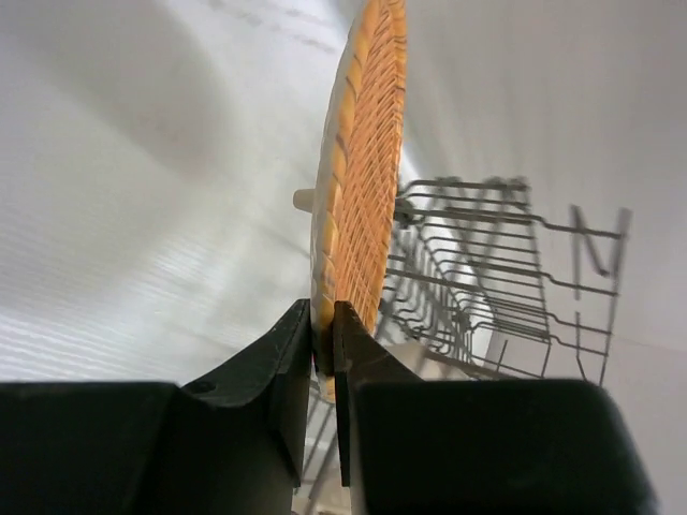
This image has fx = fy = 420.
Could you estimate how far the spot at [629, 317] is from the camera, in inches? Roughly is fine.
Estimated at 32 in.
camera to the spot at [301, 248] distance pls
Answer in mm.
Close to 380 mm.
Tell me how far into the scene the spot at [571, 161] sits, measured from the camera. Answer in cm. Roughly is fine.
It's 46 cm away.
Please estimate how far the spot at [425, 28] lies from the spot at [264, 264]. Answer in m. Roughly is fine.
That's roughly 0.26 m.
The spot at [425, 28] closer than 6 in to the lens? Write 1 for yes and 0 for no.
0
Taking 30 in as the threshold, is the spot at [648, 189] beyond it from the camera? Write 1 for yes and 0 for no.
0
